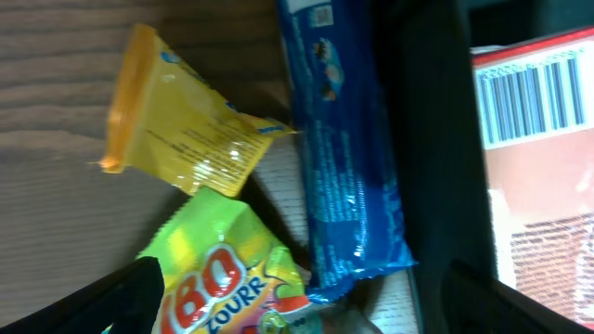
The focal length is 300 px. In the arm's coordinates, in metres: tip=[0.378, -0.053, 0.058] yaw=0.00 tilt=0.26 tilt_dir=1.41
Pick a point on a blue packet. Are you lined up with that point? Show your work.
Blue packet: at (359, 250)
Spot straight below the gripper: (292, 204)
Offset right in the image ≈ 0.029 m
Offset up in the image ≈ -0.009 m
Image right, in the arm's axes = (cos(yaw), sin(yaw)) = (cos(0.00), sin(0.00)) = (1.000, 0.000)
Image up, in the arm's axes = (-sin(yaw), cos(yaw)) = (0.000, 1.000)
Move = offset right × image right + offset up × image up = 0.029 × (1.000, 0.000) + (-0.009) × (0.000, 1.000) = (0.029, -0.009) m
Target = tip + move = (0.378, -0.053) + (0.029, -0.009) = (0.407, -0.062) m
Length of the move = √(0.029² + (-0.009)²) = 0.030 m
Lined up (within 0.02 m)? 0.030 ≥ 0.02, so no
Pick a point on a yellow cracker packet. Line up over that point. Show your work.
Yellow cracker packet: at (180, 134)
Spot straight below the gripper: (292, 204)
Offset right in the image ≈ -0.044 m
Offset up in the image ≈ 0.040 m
Image right, in the arm's axes = (cos(yaw), sin(yaw)) = (cos(0.00), sin(0.00)) = (1.000, 0.000)
Image up, in the arm's axes = (-sin(yaw), cos(yaw)) = (0.000, 1.000)
Move = offset right × image right + offset up × image up = -0.044 × (1.000, 0.000) + 0.040 × (0.000, 1.000) = (-0.044, 0.040) m
Target = tip + move = (0.378, -0.053) + (-0.044, 0.040) = (0.334, -0.013) m
Length of the move = √((-0.044)² + 0.040²) = 0.059 m
Lined up before moving (within 0.02 m)? 0.059 ≥ 0.02, so no
